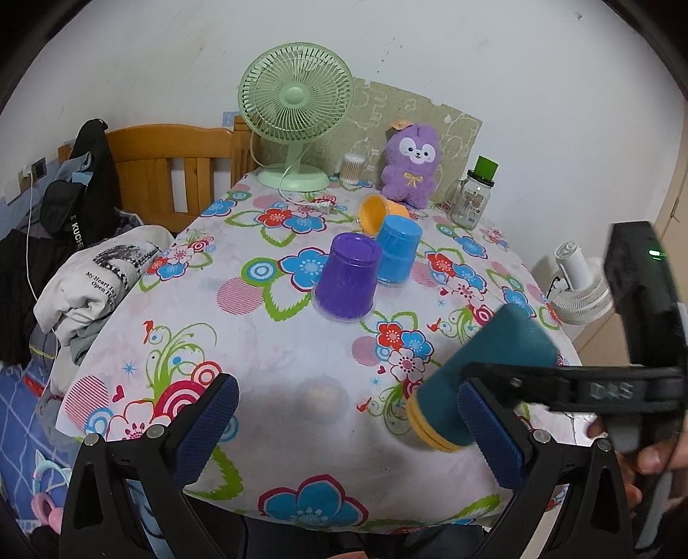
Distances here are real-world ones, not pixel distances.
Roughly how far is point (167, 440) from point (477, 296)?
0.427 m

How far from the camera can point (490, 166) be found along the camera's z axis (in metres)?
0.494

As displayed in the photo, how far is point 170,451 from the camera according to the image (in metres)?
0.057

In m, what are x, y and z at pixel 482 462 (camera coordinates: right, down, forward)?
(0.131, 0.156, 0.194)

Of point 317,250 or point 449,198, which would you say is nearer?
point 317,250

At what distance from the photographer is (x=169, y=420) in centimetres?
16.7

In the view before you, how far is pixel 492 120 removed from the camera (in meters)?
0.518

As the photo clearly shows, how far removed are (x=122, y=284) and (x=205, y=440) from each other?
46.6 cm

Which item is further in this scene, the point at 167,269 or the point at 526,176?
the point at 526,176

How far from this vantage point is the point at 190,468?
0.062 metres

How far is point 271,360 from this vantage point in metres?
0.240

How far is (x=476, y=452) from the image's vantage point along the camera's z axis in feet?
0.663

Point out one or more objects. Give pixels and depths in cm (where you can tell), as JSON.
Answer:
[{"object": "counter", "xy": [267, 344], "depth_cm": 25.1}, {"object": "plush toy", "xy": [412, 164], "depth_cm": 55.3}, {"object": "lidded glass jar", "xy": [476, 192]}, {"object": "fan", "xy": [296, 115], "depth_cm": 39.2}, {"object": "swab jar", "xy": [353, 169], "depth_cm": 61.7}, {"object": "chair", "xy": [172, 172], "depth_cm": 63.0}]

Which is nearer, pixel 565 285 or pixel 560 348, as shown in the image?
pixel 560 348

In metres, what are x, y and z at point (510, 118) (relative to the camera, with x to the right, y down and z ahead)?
(0.461, -0.508, 0.501)

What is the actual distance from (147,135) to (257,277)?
0.711 m

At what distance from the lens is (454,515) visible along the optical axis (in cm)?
15.4

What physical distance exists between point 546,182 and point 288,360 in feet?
2.967
